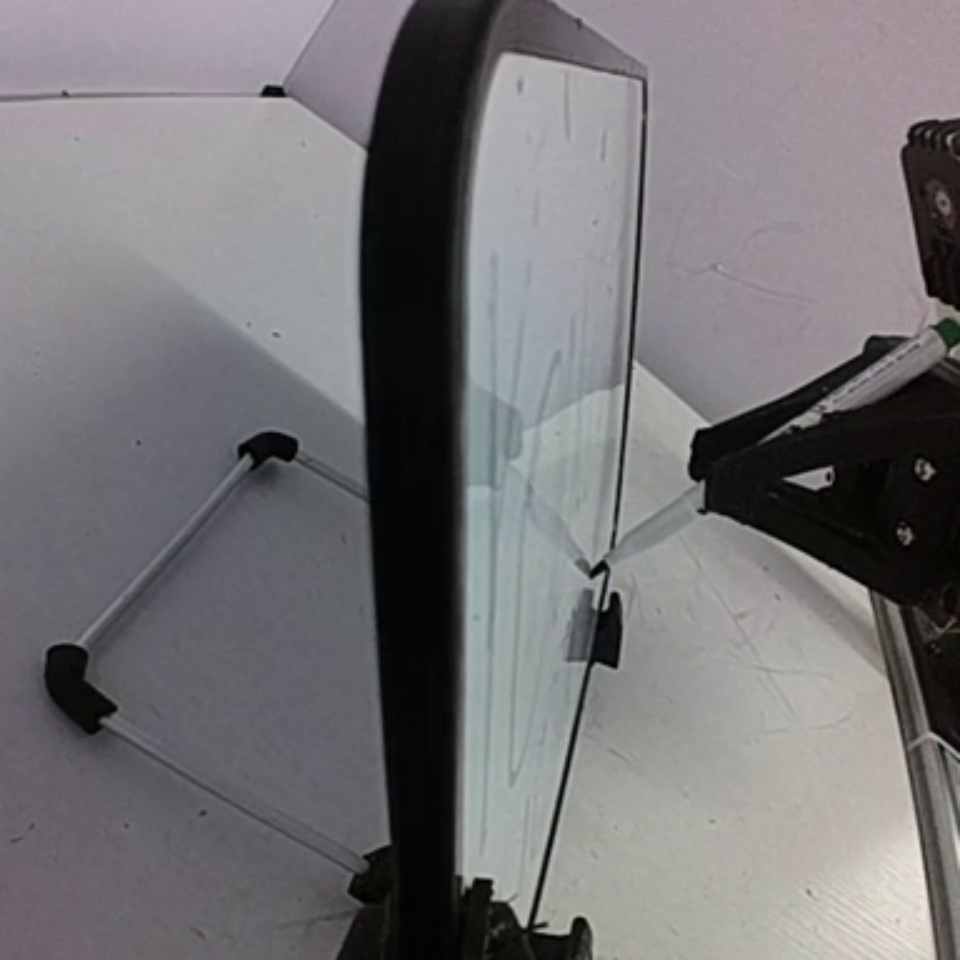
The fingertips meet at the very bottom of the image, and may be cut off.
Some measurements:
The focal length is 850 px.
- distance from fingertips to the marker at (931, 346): 22cm
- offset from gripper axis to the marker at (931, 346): right 14cm, up 3cm
